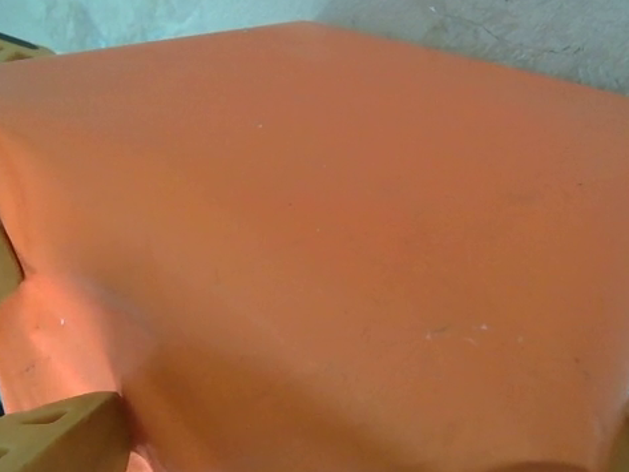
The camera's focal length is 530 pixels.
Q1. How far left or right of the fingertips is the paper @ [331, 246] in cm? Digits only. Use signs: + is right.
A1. -0.4

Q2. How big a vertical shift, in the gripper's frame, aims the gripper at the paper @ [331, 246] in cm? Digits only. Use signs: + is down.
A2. -3.3

